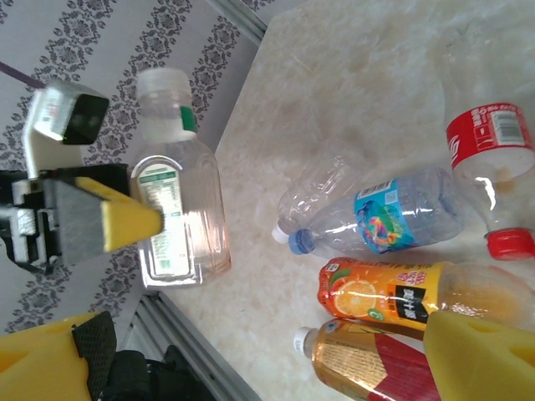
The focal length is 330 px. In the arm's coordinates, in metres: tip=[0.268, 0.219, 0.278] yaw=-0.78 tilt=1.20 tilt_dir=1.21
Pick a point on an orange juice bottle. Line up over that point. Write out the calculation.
Orange juice bottle: at (370, 291)
Where the gripper would land: (521, 379)
Error right in the picture ≈ -0.077 m
Error up in the picture ≈ 0.073 m
Picture right, in the arm's axes = (cos(yaw), sin(yaw)) = (cos(-0.78), sin(-0.78)) = (0.711, -0.703)
Picture up, in the arm's axes = (-sin(yaw), cos(yaw)) = (0.703, 0.711)
Move = error right × picture right + error up × picture up = -0.077 × (0.711, -0.703) + 0.073 × (0.703, 0.711) = (-0.003, 0.106) m
Target = tip + move = (0.268, 0.219) + (-0.003, 0.106) = (0.265, 0.325) m
Length of the move = √((-0.003)² + 0.106²) = 0.106 m
Lined up already (within 0.02 m)? 0.106 ≥ 0.02, so no
